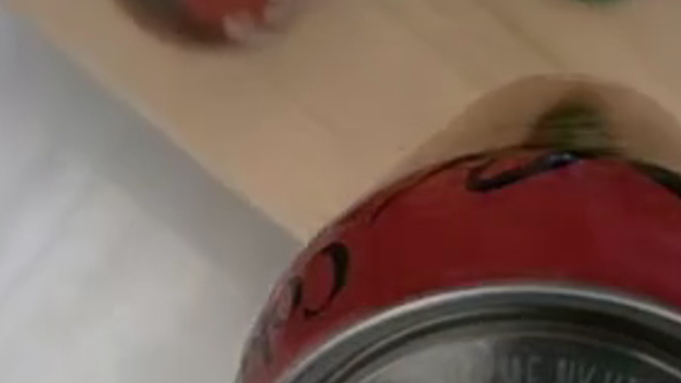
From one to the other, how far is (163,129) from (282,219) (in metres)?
0.04

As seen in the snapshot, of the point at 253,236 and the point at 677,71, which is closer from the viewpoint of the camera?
the point at 677,71

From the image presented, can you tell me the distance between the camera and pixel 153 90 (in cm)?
23.6

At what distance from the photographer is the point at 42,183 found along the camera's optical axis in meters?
0.37

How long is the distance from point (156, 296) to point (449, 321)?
1.039 feet

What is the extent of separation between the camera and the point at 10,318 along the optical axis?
35.4cm

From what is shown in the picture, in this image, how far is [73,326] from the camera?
358mm

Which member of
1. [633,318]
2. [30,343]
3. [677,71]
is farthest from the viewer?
[30,343]

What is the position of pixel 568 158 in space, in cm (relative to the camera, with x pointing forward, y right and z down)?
(7.7, 2.3, -0.3)

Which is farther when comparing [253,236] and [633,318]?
[253,236]

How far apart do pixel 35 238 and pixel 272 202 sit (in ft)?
0.56

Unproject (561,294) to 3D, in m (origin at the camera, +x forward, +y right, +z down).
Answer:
(0.064, 0.018, 0.009)

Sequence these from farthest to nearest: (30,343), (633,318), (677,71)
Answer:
1. (30,343)
2. (677,71)
3. (633,318)

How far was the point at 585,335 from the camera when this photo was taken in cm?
6.4

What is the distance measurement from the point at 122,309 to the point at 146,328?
0.01 meters

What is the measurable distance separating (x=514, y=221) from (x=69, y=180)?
33.0 centimetres

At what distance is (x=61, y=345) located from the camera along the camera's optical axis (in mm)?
356

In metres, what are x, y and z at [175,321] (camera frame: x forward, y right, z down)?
(0.366, -0.075, 0.061)

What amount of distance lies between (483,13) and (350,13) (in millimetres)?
44

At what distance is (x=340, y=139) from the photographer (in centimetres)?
24.3

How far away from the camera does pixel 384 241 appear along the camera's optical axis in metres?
0.07

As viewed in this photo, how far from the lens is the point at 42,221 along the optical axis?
364 mm
